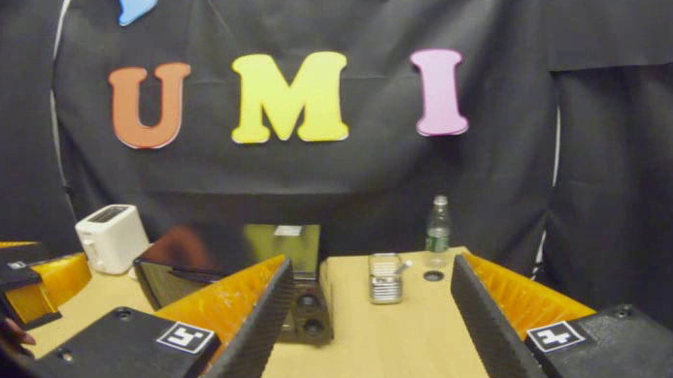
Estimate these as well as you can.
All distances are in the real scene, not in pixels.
straight-line distance pixel (x=478, y=165) to pixel (x=378, y=203):
0.370 m
camera range to pixel (x=460, y=22):
0.868 m
shallower of pixel (x=478, y=165) and pixel (x=620, y=170):
Pixel (x=620, y=170)
